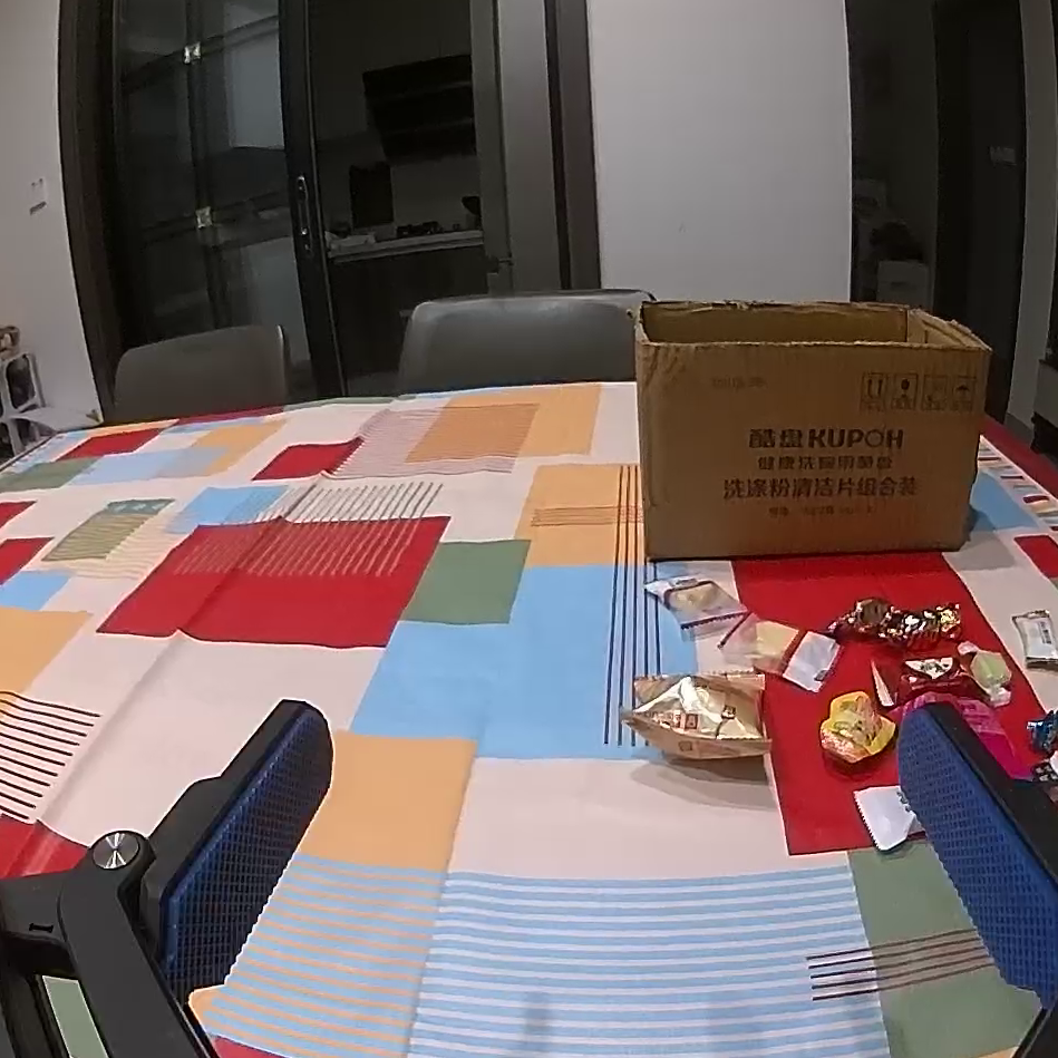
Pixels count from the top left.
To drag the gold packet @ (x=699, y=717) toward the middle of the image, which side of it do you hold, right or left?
Left.

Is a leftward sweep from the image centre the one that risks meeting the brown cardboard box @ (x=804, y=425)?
No.

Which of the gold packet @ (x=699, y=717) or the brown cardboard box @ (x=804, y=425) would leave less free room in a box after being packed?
The brown cardboard box.

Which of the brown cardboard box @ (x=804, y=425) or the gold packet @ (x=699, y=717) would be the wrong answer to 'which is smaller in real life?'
The brown cardboard box.

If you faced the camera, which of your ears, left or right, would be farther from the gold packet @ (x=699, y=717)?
Right.

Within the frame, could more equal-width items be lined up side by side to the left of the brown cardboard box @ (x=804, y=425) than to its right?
Yes.

